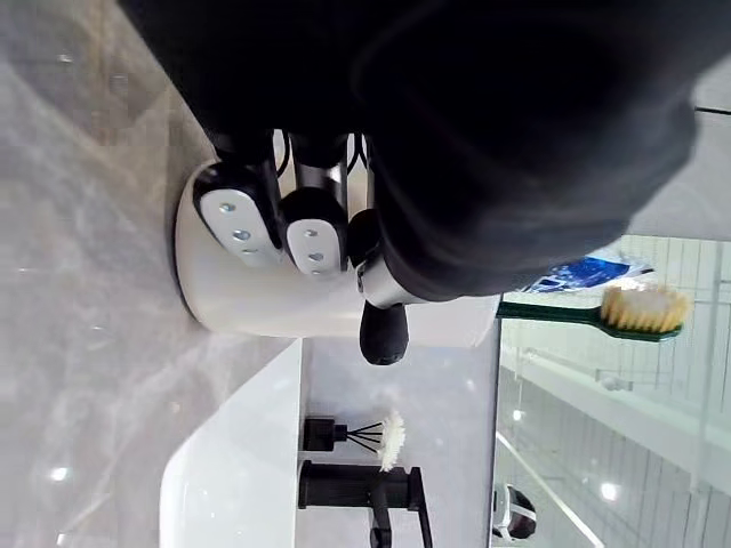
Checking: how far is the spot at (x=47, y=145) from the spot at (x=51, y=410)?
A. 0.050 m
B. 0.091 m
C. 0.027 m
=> A
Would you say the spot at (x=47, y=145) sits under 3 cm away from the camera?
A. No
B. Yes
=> A
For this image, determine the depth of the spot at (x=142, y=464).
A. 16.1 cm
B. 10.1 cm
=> B
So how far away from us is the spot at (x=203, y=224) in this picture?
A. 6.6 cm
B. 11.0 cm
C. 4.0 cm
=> B
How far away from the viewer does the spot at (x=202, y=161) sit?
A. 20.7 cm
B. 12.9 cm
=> B
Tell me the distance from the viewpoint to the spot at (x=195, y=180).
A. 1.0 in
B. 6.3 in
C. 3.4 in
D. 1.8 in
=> C
